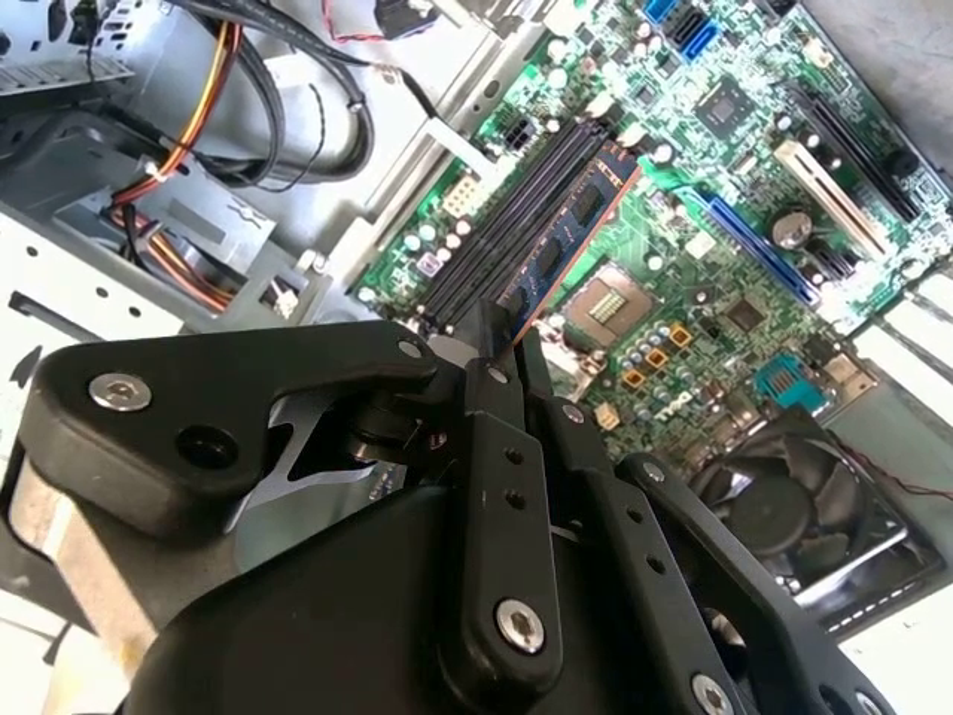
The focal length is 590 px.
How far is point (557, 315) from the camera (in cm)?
33.8
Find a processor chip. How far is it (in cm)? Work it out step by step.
Position in the image: (611, 304)
Opposite edges: (584, 333), (632, 282)
Span in the image = √((632 - 584)² + (333 - 282)²) = 70 px
Physical span ≈ 3.9 cm
Distance from the camera = focal length · physical span / span in the image = 590 · 3.9 / 70 = 32.9 cm
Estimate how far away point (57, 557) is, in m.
0.068
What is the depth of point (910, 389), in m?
0.301
